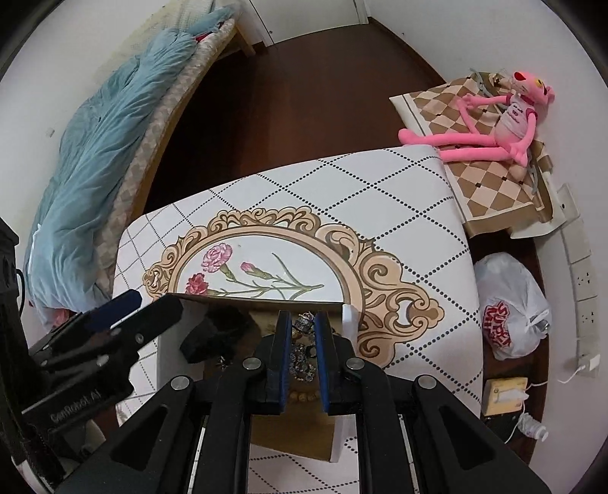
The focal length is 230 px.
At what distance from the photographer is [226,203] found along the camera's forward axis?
0.302m

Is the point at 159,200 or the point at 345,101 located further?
the point at 159,200

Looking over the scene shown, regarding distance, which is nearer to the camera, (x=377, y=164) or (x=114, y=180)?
(x=377, y=164)

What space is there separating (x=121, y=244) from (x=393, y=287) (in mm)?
487

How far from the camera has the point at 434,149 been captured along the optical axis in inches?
9.54

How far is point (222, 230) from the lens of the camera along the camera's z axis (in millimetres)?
290

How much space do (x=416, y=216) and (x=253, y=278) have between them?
0.612 ft

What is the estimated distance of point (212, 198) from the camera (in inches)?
12.35

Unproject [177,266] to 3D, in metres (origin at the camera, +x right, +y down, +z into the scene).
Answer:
(-0.176, 0.011, 0.301)

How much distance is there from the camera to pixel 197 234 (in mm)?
305

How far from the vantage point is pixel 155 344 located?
277 millimetres

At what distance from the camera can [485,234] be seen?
1.707 feet

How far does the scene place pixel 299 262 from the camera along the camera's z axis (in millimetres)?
243

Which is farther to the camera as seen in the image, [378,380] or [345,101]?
[345,101]

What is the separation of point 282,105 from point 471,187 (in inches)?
38.70

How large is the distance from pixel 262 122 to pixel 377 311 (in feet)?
3.637

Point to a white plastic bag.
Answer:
[509,319]

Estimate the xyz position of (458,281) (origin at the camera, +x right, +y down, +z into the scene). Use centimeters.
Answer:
(14.7, 2.1, 18.5)
